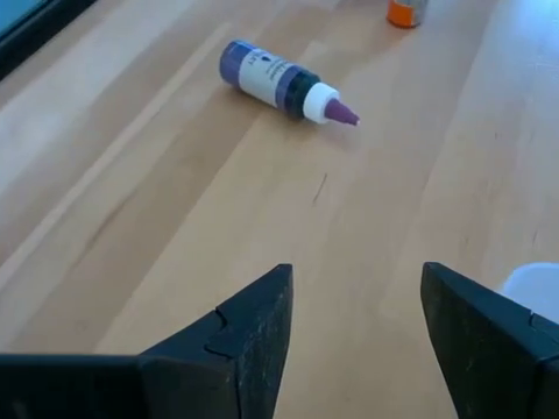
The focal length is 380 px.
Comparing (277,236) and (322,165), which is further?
(322,165)

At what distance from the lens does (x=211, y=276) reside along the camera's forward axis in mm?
239

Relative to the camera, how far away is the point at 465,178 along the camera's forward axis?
0.251m

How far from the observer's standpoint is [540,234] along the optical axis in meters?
0.225

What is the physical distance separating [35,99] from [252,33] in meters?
0.198

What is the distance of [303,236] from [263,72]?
12.7 cm

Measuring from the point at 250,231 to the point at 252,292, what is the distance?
0.169 metres

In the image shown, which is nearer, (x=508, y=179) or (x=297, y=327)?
(x=297, y=327)

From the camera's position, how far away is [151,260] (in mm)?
250

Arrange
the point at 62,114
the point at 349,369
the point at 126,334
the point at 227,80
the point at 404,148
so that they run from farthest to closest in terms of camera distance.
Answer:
the point at 62,114 → the point at 227,80 → the point at 404,148 → the point at 126,334 → the point at 349,369

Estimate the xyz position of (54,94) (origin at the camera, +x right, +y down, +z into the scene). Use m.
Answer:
(-0.194, -0.099, 0.343)

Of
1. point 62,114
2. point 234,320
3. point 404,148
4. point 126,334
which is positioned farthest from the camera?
point 62,114

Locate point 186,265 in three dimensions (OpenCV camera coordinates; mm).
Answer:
(-58, 36, 245)

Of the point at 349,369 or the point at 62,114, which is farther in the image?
the point at 62,114

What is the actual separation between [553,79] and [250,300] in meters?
0.334

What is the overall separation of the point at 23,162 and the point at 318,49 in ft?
0.842

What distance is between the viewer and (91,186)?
0.938 ft

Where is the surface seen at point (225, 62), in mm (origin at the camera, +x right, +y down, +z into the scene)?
(-41, -115, 299)

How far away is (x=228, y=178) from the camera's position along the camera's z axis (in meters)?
0.275

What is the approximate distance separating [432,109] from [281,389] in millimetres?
227

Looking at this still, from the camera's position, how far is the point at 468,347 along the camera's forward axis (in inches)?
2.91

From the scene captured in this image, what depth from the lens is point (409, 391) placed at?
191 millimetres

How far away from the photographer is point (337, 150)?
277mm
